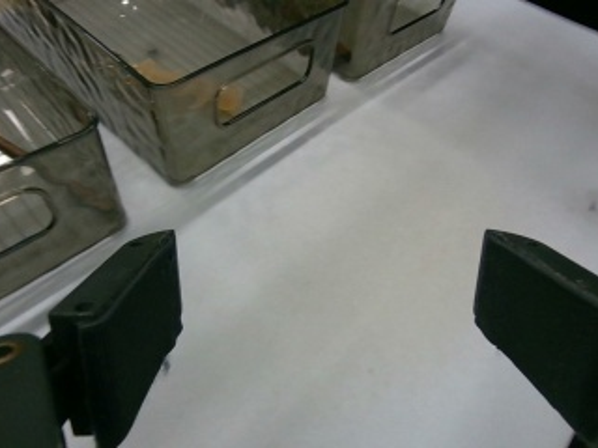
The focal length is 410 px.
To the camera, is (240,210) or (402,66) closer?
(240,210)

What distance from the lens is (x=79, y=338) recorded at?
0.201 ft

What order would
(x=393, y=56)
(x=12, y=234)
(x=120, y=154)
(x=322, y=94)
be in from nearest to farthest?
(x=12, y=234), (x=120, y=154), (x=322, y=94), (x=393, y=56)

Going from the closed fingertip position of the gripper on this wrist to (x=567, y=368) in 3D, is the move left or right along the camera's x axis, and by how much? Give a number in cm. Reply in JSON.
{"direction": "right", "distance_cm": 4.0}

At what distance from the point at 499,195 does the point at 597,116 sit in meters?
0.16

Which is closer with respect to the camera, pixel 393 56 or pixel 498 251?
pixel 498 251

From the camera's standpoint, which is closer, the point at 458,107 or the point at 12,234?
the point at 12,234

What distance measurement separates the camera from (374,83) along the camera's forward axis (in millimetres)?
344

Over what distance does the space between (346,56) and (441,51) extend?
11.8 centimetres

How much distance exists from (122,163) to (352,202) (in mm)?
152

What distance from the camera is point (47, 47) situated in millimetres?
271

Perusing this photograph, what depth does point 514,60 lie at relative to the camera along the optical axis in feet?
1.28

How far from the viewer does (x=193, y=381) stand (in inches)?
7.51

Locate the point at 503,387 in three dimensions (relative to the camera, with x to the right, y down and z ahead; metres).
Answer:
(0.104, 0.083, 0.205)

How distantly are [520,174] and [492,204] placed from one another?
0.143ft

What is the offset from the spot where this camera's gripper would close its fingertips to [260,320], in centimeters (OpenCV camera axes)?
(-2.9, 4.3, 9.9)

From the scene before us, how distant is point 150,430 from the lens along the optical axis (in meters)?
0.18

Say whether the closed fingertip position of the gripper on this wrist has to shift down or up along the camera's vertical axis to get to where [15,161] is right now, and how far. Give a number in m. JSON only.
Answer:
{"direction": "up", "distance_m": 0.032}

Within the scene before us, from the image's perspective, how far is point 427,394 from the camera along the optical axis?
0.652 feet

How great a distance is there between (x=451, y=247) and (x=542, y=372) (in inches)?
7.12

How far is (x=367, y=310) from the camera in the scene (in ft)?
0.73

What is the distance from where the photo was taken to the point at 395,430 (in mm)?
188

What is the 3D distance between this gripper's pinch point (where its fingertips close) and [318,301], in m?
0.11

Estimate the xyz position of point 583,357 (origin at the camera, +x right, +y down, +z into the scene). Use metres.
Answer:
(0.049, 0.023, 0.070)

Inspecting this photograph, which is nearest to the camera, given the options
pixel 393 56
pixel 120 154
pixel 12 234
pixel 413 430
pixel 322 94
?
pixel 413 430

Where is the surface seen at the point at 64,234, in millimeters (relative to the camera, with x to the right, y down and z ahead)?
(-118, 5, 202)

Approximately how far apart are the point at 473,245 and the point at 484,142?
0.336ft
